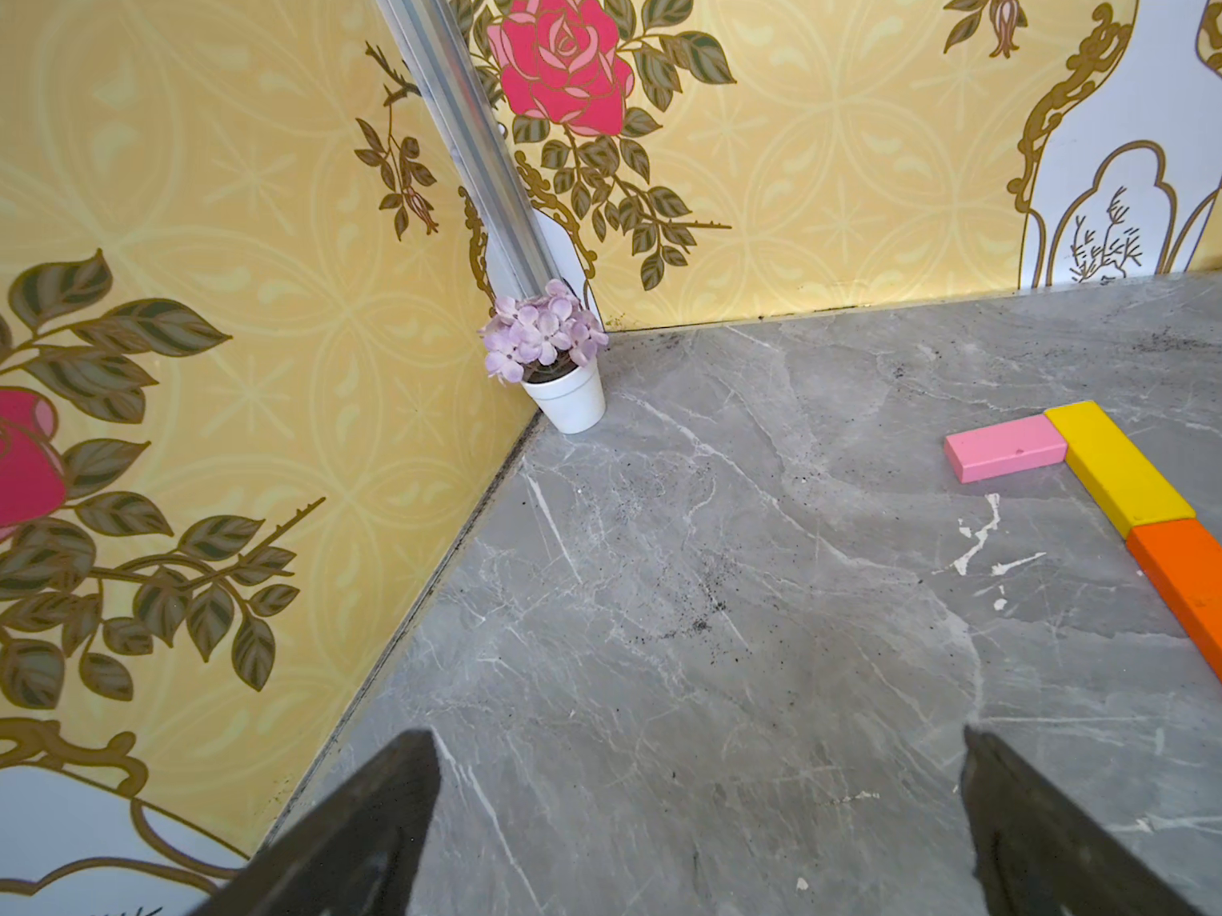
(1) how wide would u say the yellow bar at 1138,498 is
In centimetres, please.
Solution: It's about 3.6 cm across.
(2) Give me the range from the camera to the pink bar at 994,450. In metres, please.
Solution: 0.329 m, roughly.
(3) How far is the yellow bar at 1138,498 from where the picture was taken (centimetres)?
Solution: Approximately 28.2 cm.
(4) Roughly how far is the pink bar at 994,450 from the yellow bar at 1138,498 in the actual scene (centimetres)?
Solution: About 7.2 cm, straight-line.
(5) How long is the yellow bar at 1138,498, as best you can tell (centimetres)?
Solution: Roughly 8.6 cm at its longest.
